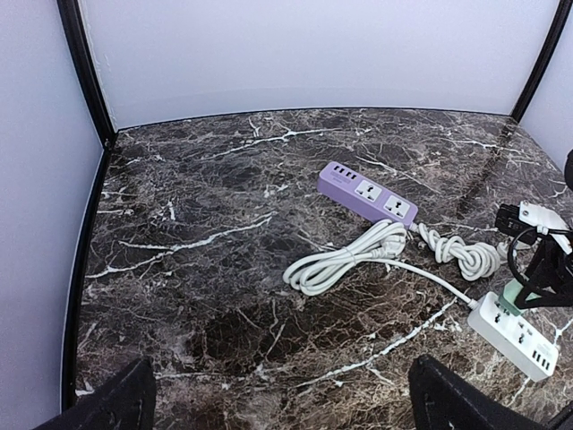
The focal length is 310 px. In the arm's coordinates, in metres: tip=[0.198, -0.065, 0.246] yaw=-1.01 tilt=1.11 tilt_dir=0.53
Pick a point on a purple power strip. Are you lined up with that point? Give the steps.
Purple power strip: at (345, 185)
Going straight down, the gripper lands at: (271, 414)
Offset right in the picture ~ 0.107 m
Offset up in the picture ~ 0.306 m
Picture right, in the arm's axes = (cos(yaw), sin(yaw)) = (cos(-1.01), sin(-1.01)) = (0.532, -0.847)
Picture up, in the arm's axes = (-sin(yaw), cos(yaw)) = (0.847, 0.532)
Move = offset right * picture right + offset up * picture up = 0.107 * (0.532, -0.847) + 0.306 * (0.847, 0.532) = (0.316, 0.072) m
Target = tip + move = (0.198, -0.065) + (0.316, 0.072) = (0.514, 0.007) m
Length of the move = sqrt(0.316**2 + 0.072**2) = 0.324 m
Lined up (within 0.02 m)? 0.324 >= 0.02, so no
